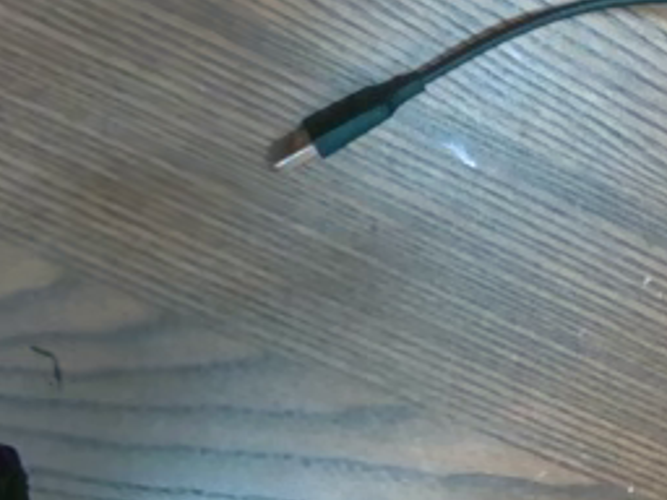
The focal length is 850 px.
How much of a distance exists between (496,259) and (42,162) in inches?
5.50

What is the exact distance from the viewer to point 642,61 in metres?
0.259

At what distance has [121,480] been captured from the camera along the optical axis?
0.278 metres

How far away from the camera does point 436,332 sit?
27.2cm

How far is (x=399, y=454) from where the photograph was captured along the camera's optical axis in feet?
0.915

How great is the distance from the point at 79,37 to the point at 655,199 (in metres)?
0.185

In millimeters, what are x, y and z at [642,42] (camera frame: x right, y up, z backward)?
(99, 67, -258)

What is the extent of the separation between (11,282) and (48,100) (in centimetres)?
5.5

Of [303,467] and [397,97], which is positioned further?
[303,467]

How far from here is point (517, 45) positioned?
0.258 metres

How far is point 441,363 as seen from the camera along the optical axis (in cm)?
27.4

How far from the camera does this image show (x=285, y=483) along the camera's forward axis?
0.279 meters

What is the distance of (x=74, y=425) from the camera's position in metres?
0.274

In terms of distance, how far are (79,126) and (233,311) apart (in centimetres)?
7.1

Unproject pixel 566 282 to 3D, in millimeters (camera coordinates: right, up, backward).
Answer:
(77, -11, -271)

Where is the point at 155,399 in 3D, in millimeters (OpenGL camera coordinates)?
(-53, -46, -274)

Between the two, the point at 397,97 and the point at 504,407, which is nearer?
the point at 397,97

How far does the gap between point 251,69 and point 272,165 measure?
3.0 centimetres

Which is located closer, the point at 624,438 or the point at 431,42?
the point at 431,42

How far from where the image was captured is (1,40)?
0.837 ft

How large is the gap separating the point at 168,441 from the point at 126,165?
86 mm
